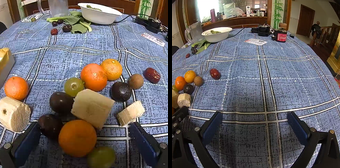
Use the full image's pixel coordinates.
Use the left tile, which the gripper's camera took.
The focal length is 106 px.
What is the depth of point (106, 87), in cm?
14.1
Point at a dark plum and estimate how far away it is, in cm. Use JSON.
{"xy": [50, 125], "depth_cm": 9.2}
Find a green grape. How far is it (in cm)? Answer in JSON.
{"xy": [101, 158], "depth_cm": 7.7}
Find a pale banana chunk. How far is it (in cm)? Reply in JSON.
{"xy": [92, 107], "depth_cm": 9.4}
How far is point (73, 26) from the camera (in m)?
0.281
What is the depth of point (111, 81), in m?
0.147
